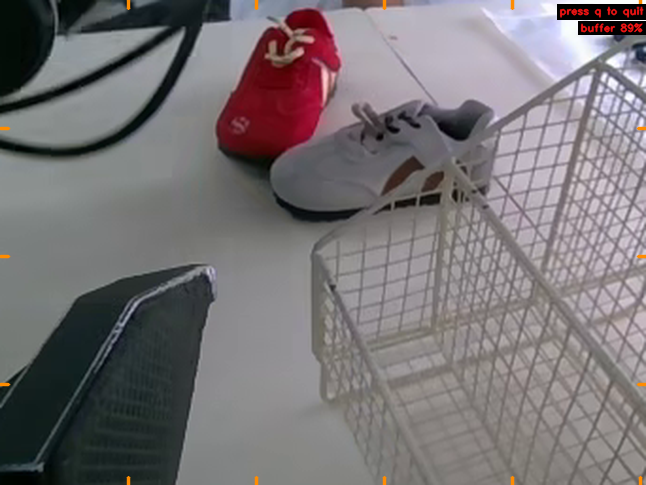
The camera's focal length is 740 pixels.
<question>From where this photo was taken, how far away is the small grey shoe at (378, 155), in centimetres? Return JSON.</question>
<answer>{"result_cm": 50.7}</answer>
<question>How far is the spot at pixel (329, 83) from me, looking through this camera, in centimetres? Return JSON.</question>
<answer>{"result_cm": 61.1}</answer>
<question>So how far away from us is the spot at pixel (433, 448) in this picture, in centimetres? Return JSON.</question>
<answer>{"result_cm": 37.9}</answer>
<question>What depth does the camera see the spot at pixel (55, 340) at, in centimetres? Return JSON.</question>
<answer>{"result_cm": 7.5}</answer>
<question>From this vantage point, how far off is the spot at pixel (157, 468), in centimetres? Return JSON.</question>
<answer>{"result_cm": 8.3}</answer>
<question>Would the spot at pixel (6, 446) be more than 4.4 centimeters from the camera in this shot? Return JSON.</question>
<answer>{"result": true}</answer>
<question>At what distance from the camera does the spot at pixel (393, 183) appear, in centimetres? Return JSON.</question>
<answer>{"result_cm": 50.5}</answer>
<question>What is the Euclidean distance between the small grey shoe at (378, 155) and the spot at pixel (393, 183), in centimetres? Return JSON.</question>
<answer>{"result_cm": 2.2}</answer>
